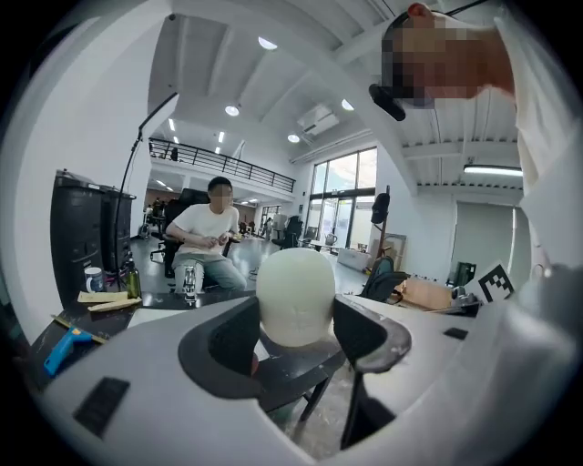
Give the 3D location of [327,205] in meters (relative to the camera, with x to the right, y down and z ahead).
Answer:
(1.532, -1.153, 6.076)

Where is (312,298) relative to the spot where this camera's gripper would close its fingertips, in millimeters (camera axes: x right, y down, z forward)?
(6, -6, -20)

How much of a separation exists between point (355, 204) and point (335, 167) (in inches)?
80.53

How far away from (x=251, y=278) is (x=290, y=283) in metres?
2.261

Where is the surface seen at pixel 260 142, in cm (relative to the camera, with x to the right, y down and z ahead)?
(-161.5, -437.6, 604.2)

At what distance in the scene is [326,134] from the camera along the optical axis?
5382mm

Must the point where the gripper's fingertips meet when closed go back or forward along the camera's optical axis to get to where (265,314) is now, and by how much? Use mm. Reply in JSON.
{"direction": "back", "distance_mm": 20}

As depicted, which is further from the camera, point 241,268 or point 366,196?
point 366,196

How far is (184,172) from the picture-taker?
4.473m

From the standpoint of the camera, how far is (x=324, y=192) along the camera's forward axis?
6.113 m

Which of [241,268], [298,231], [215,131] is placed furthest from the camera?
[215,131]

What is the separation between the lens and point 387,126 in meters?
1.382

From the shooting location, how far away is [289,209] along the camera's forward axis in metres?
7.450

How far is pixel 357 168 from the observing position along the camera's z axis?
16.117 feet

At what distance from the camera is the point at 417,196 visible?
3042 mm

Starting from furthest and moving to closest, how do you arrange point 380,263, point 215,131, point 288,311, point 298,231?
1. point 215,131
2. point 298,231
3. point 380,263
4. point 288,311

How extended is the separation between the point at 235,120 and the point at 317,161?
4.338 m

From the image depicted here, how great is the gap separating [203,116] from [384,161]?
7475 millimetres

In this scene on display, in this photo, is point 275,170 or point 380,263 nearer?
point 380,263

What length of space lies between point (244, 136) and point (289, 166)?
279.4 centimetres

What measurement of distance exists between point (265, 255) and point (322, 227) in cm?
336.8

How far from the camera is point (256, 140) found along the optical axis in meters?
5.903

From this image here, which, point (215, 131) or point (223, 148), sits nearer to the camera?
point (215, 131)

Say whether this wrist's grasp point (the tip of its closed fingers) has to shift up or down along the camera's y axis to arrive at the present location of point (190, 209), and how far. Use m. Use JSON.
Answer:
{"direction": "up", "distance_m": 0.229}

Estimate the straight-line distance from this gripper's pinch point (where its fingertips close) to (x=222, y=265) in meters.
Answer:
1.117

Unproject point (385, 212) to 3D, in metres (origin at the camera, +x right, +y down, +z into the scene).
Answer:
(0.786, -0.155, 1.045)

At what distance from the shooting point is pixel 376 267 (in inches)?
37.88
